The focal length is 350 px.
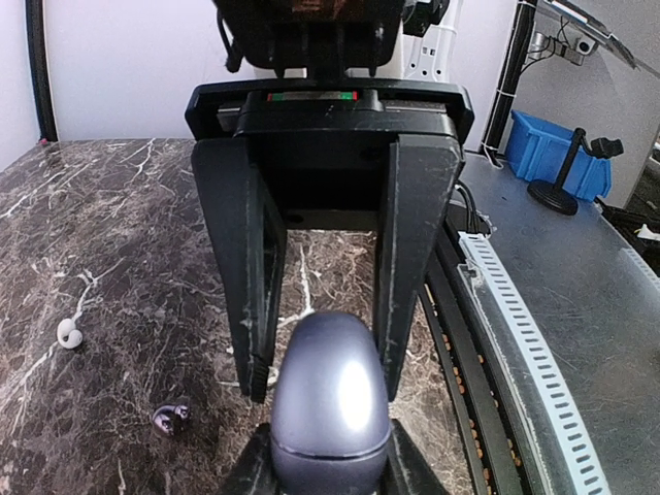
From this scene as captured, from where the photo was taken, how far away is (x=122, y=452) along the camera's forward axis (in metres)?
0.186

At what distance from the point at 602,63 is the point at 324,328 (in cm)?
118.0

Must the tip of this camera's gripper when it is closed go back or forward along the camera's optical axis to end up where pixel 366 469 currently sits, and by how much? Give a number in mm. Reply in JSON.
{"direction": "back", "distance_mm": 30}

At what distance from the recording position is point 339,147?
10.6 cm

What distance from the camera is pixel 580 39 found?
0.569 m

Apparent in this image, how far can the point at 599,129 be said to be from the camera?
839mm

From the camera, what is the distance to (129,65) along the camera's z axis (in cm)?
58.3

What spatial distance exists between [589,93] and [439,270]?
907 millimetres

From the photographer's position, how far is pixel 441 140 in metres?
0.097

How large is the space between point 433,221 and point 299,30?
0.199ft

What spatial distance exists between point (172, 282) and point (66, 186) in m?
0.307

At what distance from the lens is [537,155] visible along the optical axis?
598mm

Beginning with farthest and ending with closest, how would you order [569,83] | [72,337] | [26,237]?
[569,83], [26,237], [72,337]

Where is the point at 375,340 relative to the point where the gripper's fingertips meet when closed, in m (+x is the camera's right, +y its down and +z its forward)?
(0.013, -0.028, 0.005)

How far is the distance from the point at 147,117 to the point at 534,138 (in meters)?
0.792

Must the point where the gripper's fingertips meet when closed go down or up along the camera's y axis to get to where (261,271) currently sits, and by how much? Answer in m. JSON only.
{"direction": "up", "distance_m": 0.047}

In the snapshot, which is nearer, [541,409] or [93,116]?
[541,409]

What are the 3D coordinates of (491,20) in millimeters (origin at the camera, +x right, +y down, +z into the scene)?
(339, -457, 547)

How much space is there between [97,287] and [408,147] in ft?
1.070

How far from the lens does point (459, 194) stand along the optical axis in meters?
0.534

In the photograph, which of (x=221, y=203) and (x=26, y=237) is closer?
(x=221, y=203)

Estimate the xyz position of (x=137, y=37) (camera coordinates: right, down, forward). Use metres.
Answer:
(-0.364, -0.419, 0.550)

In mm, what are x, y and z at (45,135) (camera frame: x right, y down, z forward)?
(-642, -265, 622)

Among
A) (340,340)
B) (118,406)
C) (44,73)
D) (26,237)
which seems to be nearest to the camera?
(340,340)

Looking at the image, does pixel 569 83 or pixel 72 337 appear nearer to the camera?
pixel 72 337

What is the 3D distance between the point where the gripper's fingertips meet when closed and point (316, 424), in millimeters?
32

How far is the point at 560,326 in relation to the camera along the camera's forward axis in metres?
0.322
